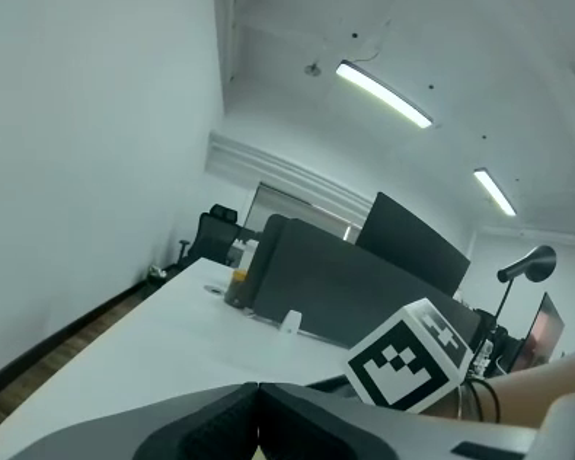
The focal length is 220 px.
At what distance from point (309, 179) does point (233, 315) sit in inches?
120.14

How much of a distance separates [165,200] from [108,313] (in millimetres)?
1178

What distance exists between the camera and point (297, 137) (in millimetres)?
3408

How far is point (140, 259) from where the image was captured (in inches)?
67.01

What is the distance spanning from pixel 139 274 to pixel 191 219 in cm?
153.9

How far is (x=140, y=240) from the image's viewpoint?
5.342 feet

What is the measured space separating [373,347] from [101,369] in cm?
25.9

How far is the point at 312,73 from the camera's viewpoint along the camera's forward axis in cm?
239.9

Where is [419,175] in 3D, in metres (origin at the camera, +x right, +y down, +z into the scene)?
(2.398, -1.051, 3.824)

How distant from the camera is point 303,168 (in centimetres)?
318.9

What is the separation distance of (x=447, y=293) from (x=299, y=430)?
1053 mm

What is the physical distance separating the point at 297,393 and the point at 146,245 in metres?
2.145

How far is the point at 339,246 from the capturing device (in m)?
0.510

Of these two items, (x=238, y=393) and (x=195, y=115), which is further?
(x=195, y=115)

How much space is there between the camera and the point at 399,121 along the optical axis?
315.2 centimetres

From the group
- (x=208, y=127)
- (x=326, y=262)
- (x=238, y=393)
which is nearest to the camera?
(x=238, y=393)

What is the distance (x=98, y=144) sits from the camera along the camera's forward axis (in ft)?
2.689

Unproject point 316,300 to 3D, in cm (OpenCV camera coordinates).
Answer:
(7.2, 16.5, 50.2)

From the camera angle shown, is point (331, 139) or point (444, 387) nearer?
point (444, 387)

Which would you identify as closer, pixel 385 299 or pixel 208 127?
pixel 385 299

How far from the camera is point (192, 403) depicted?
2.56 inches

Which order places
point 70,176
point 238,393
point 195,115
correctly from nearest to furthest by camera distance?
point 238,393, point 70,176, point 195,115

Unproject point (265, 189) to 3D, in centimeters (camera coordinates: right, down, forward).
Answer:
(-35.4, -67.1, 367.8)
